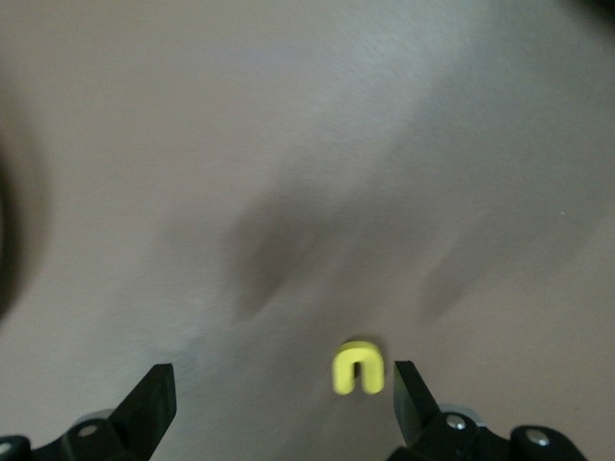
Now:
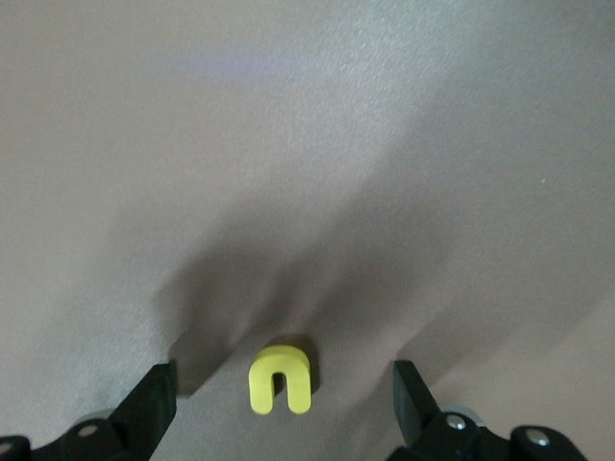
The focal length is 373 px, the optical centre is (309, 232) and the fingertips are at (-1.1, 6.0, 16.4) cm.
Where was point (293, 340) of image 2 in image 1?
[367, 337]
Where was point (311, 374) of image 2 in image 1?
[383, 363]
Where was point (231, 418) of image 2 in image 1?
[317, 398]
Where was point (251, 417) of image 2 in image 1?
[333, 397]
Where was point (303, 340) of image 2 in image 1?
[374, 338]
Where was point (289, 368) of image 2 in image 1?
[365, 358]
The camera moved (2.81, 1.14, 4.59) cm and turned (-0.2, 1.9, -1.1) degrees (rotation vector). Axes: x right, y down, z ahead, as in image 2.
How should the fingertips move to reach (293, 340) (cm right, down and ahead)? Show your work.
In image 1: (367, 337)
Lens distortion: small
With the camera's turn undone = (367, 337) rotated by (0.2, -1.9, 1.1) degrees = (352, 336)
Shift in x = 352 − 293 = 59 px
Pixels from centre = 352 − 309 = 43 px
Depth = (focal length × move right − pixels from centre × move ahead) ÷ shift = (373 × 2.81 − 43 × 4.59) ÷ 59 = (1048.13 − 197.37) ÷ 59 = 850.76 ÷ 59 = 14.4 cm
Right of the camera = (x − centre x) × depth ÷ focal length = (293 − 309) × 14.4 ÷ 373 = -0.6 cm
Down from the camera = (y − centre y) × depth ÷ focal length = (340 − 232) × 14.4 ÷ 373 = 4.2 cm
From the fingertips = (right, down, depth) − fingertips = (-0.6, 4.2, 14.4) − (-1.1, 6.0, 16.4) = (0.5, -1.8, -2.0) cm
Between the fingers? no
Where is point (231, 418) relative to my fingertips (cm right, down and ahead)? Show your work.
In image 1: (317, 398)
Lens distortion: small
With the camera's turn undone = (317, 398) rotated by (0.2, -1.9, 1.1) degrees = (301, 396)
Shift in x = 301 − 231 = 70 px
Pixels from centre = 301 − 309 = -8 px
Depth = (focal length × move right − pixels from centre × move ahead) ÷ shift = (373 × 2.81 − (-8) × 4.59) ÷ 70 = (1048.13 − (-36.72)) ÷ 70 = 1084.85 ÷ 70 = 15.5 cm
Right of the camera = (x − centre x) × depth ÷ focal length = (231 − 309) × 15.5 ÷ 373 = -3.2 cm
Down from the camera = (y − centre y) × depth ÷ focal length = (418 − 232) × 15.5 ÷ 373 = 7.7 cm
From the fingertips = (right, down, depth) − fingertips = (-3.2, 7.7, 15.5) − (-1.1, 6.0, 16.4) = (-2.1, 1.7, -0.9) cm
Between the fingers? maybe
